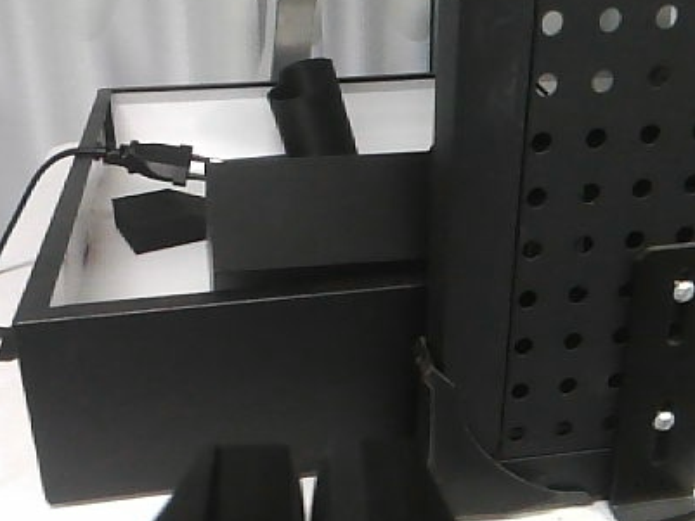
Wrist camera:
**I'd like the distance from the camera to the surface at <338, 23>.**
The camera is 937 mm from the surface at <338, 23>.

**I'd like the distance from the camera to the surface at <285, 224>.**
The camera is 287 mm from the surface at <285, 224>.

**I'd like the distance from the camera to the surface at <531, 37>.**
The camera is 231 mm from the surface at <531, 37>.

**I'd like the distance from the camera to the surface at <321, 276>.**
The camera is 288 mm from the surface at <321, 276>.

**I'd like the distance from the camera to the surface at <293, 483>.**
The camera is 101 mm from the surface at <293, 483>.

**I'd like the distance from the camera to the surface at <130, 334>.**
The camera is 272 mm from the surface at <130, 334>.

